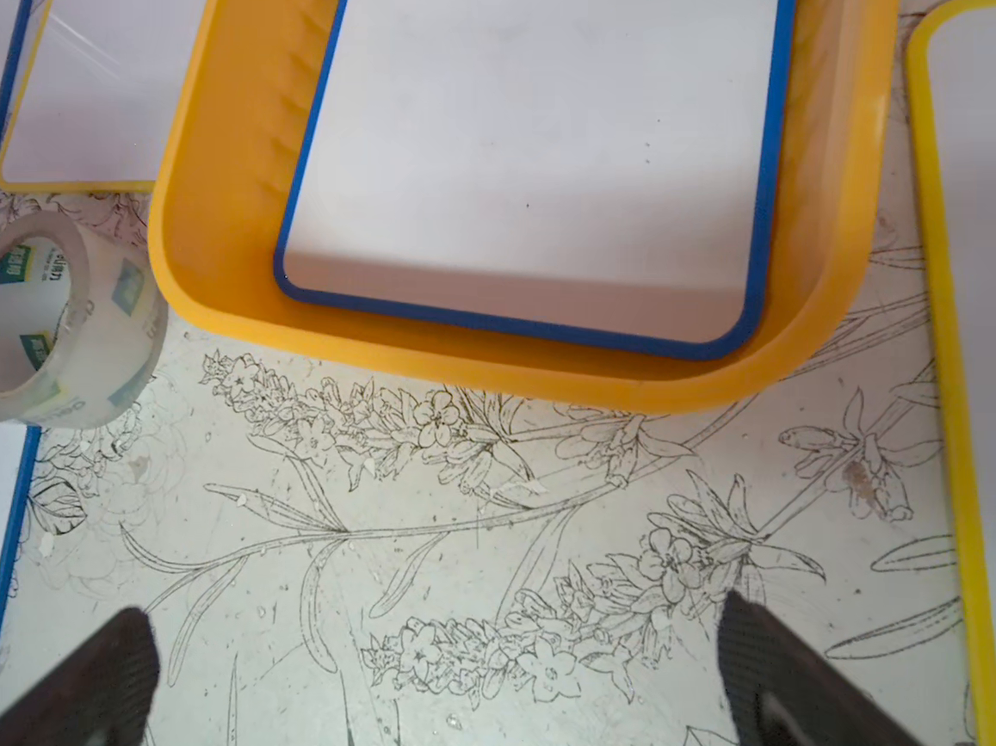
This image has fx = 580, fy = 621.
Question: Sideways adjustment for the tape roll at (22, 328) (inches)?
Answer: 9.5 inches to the left

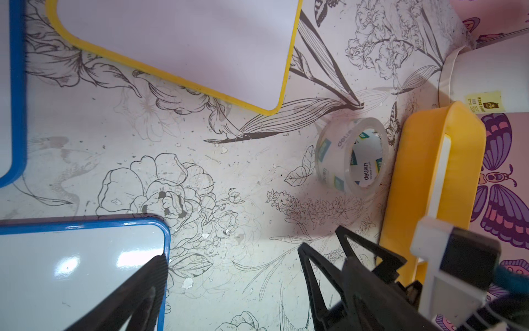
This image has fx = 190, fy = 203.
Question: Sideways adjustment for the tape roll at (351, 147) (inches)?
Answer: 4.8 inches to the right

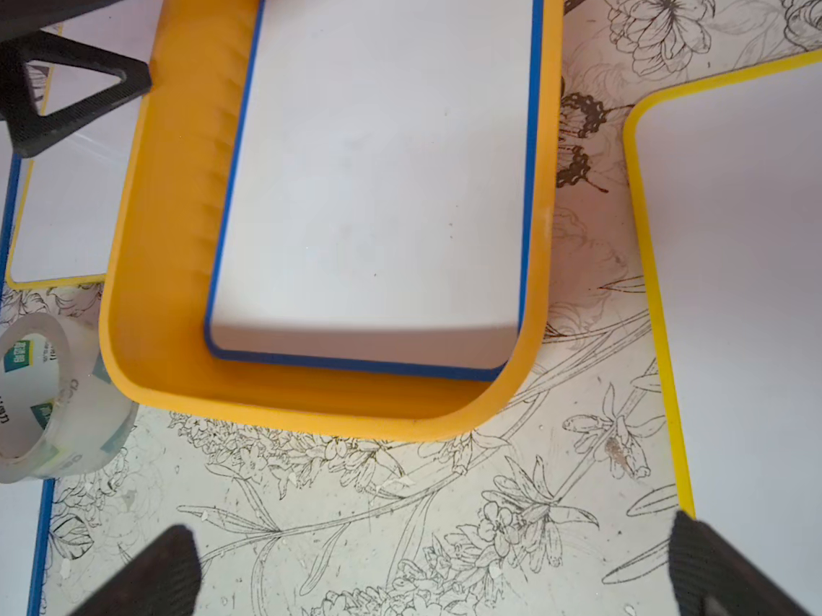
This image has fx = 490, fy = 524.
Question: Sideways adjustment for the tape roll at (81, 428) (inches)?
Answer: 9.1 inches to the left

